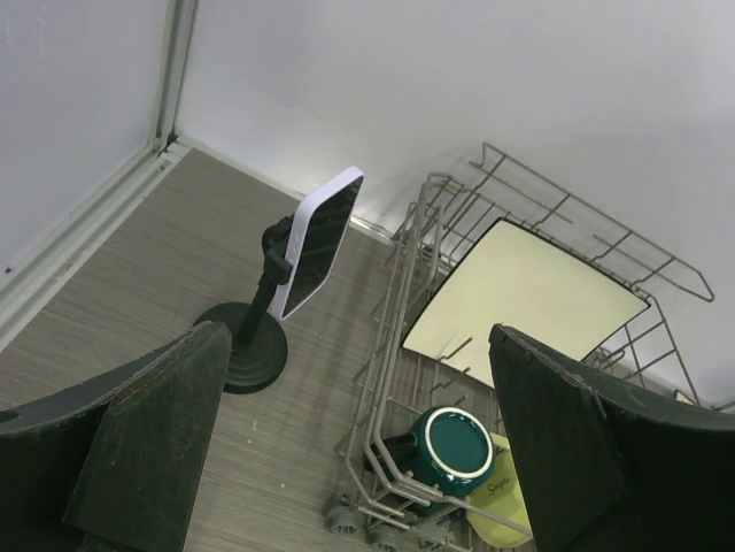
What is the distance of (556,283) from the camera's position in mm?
511

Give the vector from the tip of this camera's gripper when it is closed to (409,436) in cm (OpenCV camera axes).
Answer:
(4.1, 12.9, 27.0)

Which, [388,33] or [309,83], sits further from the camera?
[309,83]

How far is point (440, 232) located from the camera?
28.40 inches

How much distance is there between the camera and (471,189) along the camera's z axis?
69.3 centimetres

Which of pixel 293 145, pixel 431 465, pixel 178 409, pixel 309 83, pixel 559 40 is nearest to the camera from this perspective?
pixel 178 409

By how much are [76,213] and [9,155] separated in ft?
0.52

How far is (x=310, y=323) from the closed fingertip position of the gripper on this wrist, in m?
0.44

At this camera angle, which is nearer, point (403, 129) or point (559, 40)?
point (559, 40)

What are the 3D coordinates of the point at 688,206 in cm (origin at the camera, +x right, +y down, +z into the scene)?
(46.5, -10.5, 64.9)

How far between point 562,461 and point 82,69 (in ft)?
1.81

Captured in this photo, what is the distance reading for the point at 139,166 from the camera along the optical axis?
25.46 inches

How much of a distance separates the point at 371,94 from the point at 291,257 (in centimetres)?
36.8

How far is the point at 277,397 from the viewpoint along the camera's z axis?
1.651 ft

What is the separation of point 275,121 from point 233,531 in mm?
537

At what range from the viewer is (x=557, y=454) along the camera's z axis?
3.89 inches

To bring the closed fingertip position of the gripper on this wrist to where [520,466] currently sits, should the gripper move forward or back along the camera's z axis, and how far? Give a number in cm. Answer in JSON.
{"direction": "back", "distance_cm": 2.9}

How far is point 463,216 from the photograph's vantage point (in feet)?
2.40

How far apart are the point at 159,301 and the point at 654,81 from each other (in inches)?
25.46

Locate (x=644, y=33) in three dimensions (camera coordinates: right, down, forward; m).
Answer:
(0.319, -0.282, 0.515)

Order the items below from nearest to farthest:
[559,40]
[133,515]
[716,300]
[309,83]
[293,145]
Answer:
[133,515]
[559,40]
[309,83]
[293,145]
[716,300]

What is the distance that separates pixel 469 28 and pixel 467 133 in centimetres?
13.7

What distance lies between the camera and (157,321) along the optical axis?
1.619ft

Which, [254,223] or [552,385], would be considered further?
[254,223]

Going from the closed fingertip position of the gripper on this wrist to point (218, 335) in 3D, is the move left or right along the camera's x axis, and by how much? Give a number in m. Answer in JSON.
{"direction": "left", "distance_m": 0.043}

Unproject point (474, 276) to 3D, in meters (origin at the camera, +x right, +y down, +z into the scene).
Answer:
(0.122, -0.002, 0.521)

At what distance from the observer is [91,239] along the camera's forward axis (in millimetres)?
529
